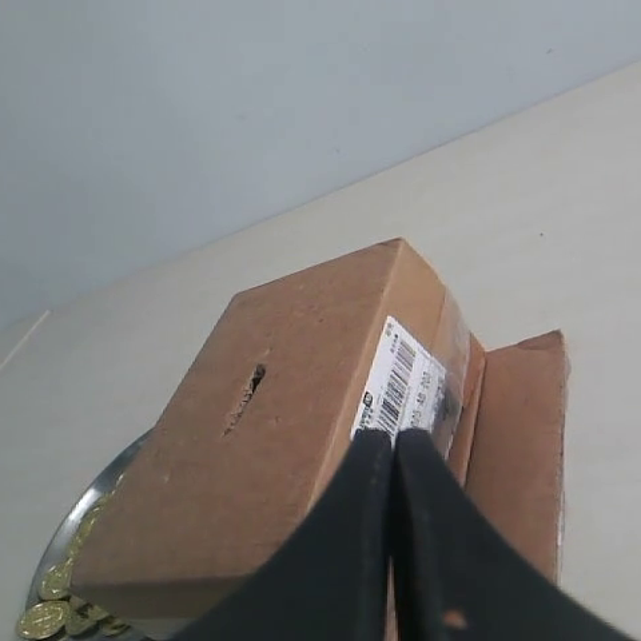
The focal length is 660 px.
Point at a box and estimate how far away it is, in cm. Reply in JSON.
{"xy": [247, 444], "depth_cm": 29.2}
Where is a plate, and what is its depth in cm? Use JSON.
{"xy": [95, 490], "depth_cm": 52.1}
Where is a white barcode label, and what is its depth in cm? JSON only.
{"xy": [405, 387], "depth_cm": 30.8}
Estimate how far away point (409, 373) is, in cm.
31.4
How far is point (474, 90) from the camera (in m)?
0.645
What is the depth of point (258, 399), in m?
0.314
